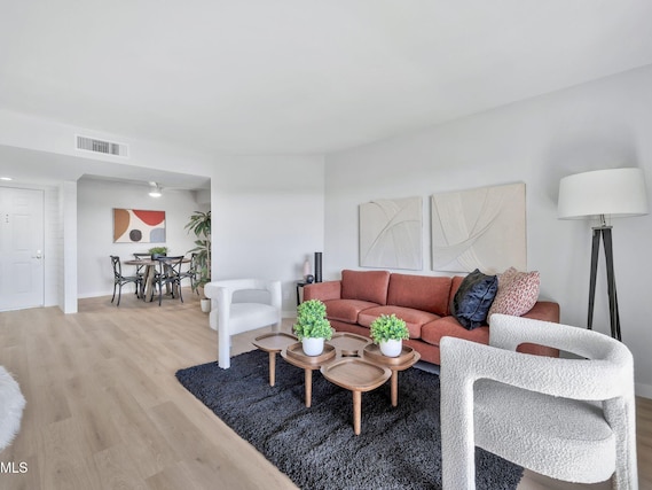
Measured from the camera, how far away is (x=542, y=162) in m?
2.97

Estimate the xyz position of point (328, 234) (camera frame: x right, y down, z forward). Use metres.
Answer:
(0.02, -0.16, 4.83)

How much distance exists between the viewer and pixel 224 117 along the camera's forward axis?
3.33m

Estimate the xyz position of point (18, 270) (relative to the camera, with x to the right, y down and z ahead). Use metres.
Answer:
(-5.17, 0.42, 4.99)

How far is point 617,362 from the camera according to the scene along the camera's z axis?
1160 mm

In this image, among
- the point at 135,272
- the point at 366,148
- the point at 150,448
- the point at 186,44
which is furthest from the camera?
the point at 135,272

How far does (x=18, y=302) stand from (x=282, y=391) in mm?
5505

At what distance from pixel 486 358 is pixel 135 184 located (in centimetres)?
743

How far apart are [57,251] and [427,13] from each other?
6.48 metres

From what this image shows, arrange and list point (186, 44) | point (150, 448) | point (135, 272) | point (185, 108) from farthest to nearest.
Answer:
point (135, 272), point (185, 108), point (186, 44), point (150, 448)

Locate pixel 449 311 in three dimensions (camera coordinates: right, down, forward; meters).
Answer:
(1.20, 0.65, 3.12)

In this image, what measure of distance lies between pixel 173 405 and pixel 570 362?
90.9 inches

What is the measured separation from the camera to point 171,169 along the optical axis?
4289mm

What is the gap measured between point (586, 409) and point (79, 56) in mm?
3619

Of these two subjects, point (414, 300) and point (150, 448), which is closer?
point (150, 448)

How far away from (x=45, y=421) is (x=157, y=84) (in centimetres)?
263

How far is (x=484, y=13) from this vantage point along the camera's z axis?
6.23 feet

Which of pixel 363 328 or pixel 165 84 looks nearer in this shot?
pixel 165 84

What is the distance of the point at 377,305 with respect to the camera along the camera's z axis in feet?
11.5

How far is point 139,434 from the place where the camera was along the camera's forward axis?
1829mm

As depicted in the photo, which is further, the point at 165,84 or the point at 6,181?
the point at 6,181

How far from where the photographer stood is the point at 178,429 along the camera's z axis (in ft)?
6.20

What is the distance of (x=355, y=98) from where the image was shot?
9.72 feet
